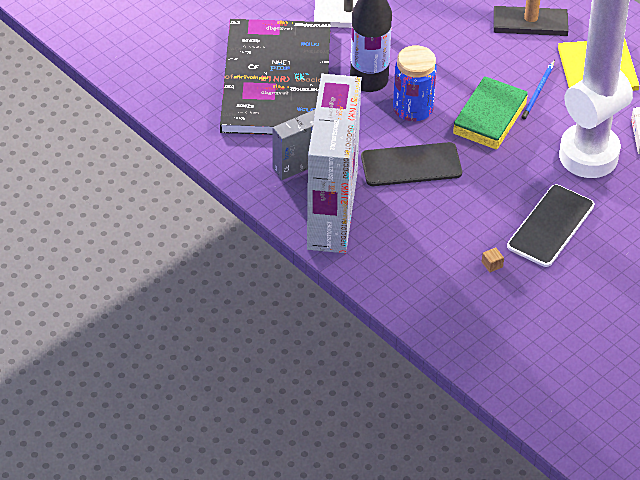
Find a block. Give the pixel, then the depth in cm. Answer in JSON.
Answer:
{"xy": [492, 260], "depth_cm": 289.0}

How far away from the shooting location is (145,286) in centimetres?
381.5

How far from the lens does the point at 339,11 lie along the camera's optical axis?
127.37 inches

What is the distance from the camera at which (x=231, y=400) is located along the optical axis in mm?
3645

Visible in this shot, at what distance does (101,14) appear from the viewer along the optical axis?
3.245 meters

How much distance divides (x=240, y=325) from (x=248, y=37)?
74.2 cm

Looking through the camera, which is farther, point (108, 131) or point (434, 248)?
point (108, 131)

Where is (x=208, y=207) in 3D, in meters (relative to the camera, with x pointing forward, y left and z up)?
(3.947, 0.216, 0.063)

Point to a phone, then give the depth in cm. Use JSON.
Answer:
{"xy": [411, 164], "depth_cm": 302.9}

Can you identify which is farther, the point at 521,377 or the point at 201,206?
the point at 201,206

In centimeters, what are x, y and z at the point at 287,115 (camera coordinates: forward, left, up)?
(307.8, 4.9, 18.8)

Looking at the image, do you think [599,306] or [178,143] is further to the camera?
[178,143]

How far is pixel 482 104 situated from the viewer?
308.9 centimetres

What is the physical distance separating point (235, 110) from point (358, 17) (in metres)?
0.235

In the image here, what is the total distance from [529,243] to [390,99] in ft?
1.163

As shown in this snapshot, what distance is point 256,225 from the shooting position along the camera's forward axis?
2.970m

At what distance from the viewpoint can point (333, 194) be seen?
2831 mm

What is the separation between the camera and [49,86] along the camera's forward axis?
13.640 feet

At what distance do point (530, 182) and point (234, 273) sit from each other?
958 millimetres
